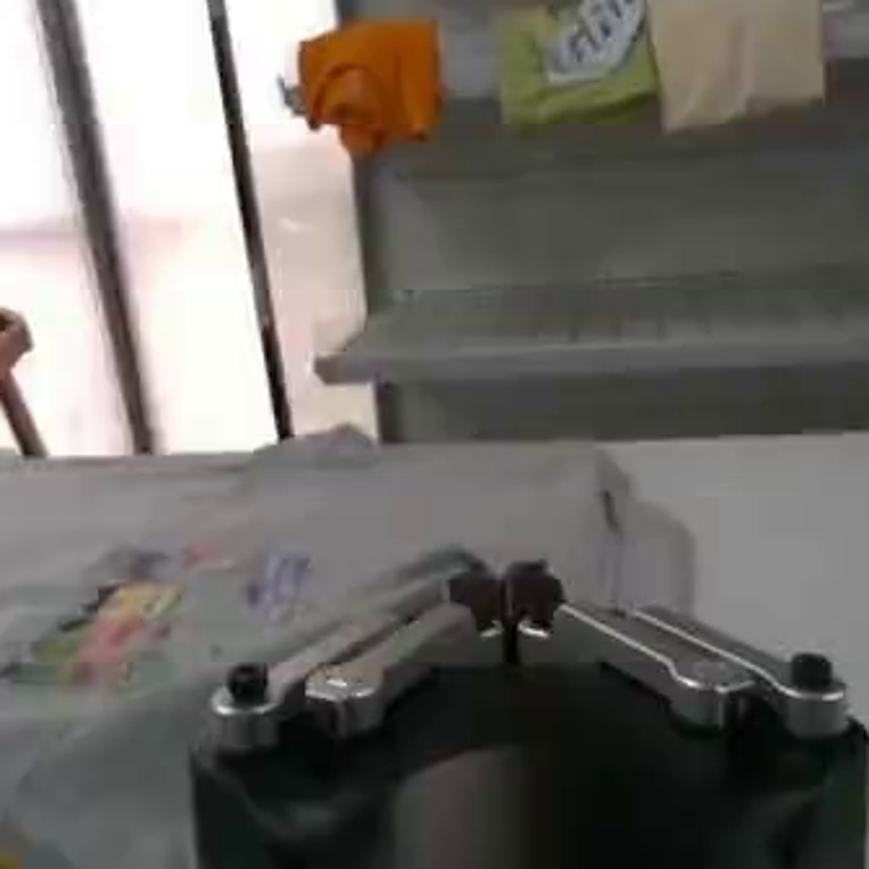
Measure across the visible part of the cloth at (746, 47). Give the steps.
Actual size ≈ 19.3 cm
Endpoints: (654, 60), (821, 38)
Apparent size = √((821 − 654)² + (60 − 38)²) = 168 px
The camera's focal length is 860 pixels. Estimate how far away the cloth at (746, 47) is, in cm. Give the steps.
Depth = focal length × actual size ÷ apparent size = 860 × 19.3 ÷ 168 = 98.8 cm
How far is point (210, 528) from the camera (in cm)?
54.5
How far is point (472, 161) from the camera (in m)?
1.46
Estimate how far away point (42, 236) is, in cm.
194.8
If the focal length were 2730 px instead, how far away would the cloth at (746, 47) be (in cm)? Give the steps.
Depth = focal length × actual size ÷ apparent size = 2730 × 19.3 ÷ 168 = 313.6 cm
